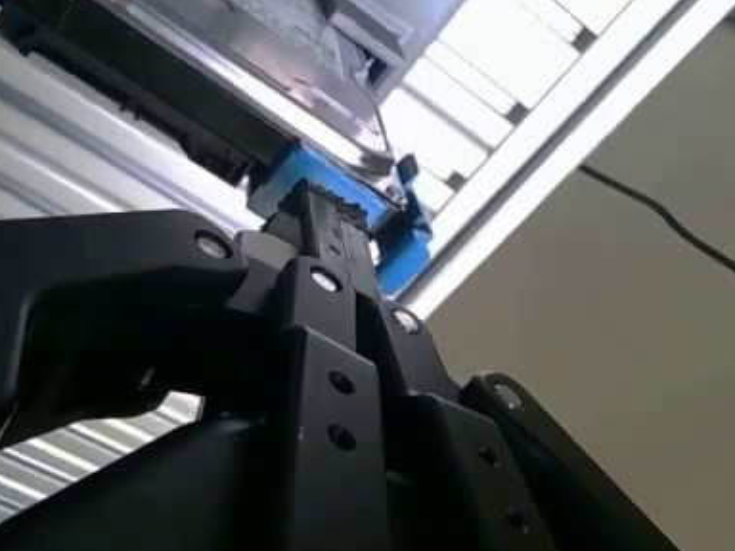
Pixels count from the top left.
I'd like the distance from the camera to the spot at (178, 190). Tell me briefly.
In camera coordinates, the spot at (178, 190) has a depth of 33.7 cm.
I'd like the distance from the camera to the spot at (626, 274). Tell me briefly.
In camera coordinates, the spot at (626, 274) has a depth of 82.1 cm.
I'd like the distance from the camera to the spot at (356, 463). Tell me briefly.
In camera coordinates, the spot at (356, 463) has a depth of 8.3 cm.
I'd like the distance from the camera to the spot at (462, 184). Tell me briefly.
In camera coordinates, the spot at (462, 184) has a depth of 35.1 cm.
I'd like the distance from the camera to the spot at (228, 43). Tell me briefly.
In camera coordinates, the spot at (228, 43) has a depth of 16.7 cm.
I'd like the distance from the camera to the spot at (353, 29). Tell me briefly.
In camera coordinates, the spot at (353, 29) has a depth of 26.3 cm.
